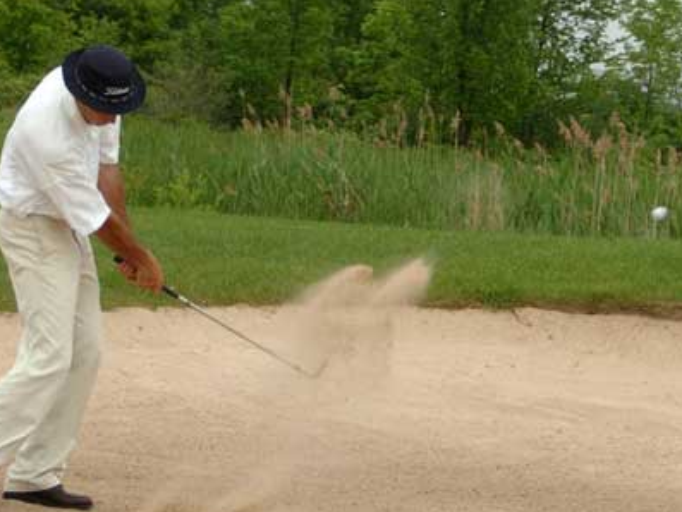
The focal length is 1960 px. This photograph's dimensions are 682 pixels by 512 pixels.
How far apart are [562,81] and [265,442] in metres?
25.8

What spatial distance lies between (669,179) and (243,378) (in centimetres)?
861

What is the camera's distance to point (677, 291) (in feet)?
56.1

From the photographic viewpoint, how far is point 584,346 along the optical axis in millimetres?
16241

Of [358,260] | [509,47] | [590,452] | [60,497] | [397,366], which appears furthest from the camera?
[509,47]

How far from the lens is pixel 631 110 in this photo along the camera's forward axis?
37.6 metres

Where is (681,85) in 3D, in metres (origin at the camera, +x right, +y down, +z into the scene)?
(6.57, -3.30, 38.03)

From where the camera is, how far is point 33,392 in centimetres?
938

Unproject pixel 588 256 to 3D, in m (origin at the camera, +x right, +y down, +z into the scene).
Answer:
(2.31, 0.01, 18.36)

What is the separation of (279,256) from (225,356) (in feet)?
9.24

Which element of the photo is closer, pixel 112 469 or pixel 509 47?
pixel 112 469

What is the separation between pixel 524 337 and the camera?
16345mm

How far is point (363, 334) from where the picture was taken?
33.3ft

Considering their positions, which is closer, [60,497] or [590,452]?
[60,497]

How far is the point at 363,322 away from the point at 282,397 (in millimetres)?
636

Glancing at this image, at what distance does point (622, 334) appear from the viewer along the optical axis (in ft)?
53.9

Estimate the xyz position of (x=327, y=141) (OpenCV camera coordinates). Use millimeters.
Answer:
(-172, -1429, 24569)

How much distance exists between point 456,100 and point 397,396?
16739 millimetres

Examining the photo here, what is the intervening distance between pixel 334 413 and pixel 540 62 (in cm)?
2449

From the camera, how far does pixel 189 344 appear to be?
1562 cm

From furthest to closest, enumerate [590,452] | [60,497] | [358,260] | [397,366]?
[358,260], [397,366], [590,452], [60,497]

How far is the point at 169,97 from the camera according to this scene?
39.1m
